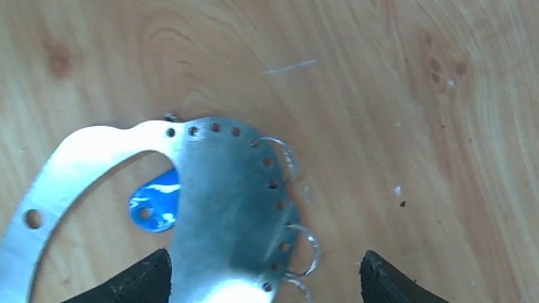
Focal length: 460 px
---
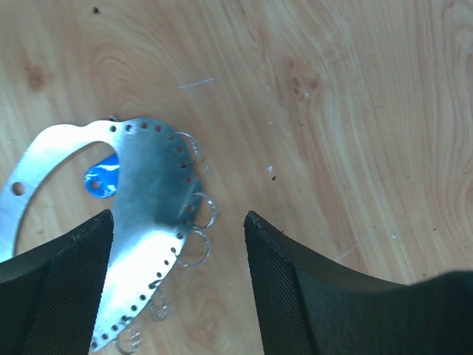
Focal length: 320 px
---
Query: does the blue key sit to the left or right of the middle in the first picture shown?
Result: left
